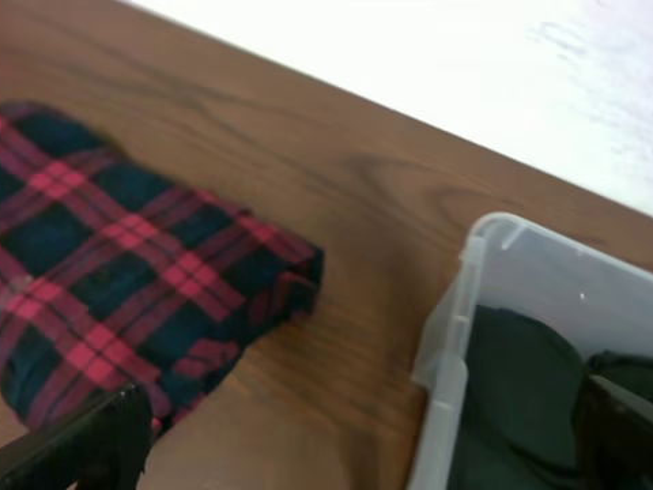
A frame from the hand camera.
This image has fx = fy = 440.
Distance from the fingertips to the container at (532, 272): 10 inches.
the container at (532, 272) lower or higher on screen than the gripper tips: Higher.
